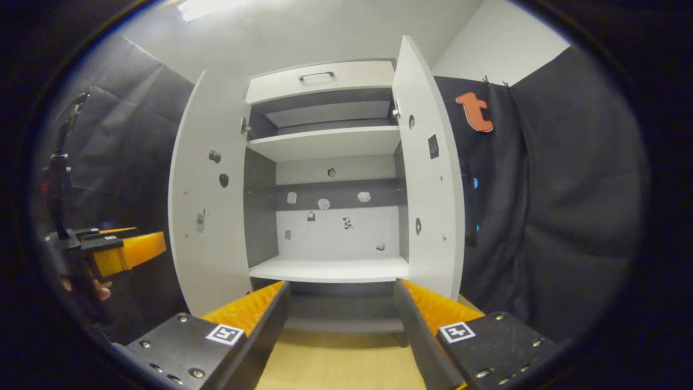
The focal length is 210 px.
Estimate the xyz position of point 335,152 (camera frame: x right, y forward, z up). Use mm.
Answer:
(-41, 745, 182)

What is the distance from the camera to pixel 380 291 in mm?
723

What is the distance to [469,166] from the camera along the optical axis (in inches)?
31.79

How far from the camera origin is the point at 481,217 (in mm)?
786

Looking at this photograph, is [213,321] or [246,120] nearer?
[213,321]

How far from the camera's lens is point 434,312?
94mm

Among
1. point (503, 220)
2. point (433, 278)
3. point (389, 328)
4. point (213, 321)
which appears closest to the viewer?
point (213, 321)

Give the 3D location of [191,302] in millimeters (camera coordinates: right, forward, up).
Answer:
(-299, 243, -233)

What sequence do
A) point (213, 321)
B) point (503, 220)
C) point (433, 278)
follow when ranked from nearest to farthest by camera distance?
1. point (213, 321)
2. point (433, 278)
3. point (503, 220)

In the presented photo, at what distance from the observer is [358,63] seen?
1.814ft

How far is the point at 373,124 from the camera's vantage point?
795 millimetres

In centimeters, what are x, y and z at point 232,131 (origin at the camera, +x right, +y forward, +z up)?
(-31.0, 46.2, 19.9)

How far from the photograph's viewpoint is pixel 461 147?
32.23 inches

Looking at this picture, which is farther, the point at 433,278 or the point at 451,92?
the point at 451,92

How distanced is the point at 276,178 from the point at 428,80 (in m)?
0.725

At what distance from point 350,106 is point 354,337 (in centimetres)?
95.4

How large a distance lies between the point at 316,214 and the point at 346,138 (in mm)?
381

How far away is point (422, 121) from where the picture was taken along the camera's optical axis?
33.7cm

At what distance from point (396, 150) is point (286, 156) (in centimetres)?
42.3

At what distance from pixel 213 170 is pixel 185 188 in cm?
10.7

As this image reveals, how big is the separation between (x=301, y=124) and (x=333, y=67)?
0.332 metres

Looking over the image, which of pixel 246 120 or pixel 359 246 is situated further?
pixel 359 246

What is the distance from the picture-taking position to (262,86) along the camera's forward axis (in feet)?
1.815
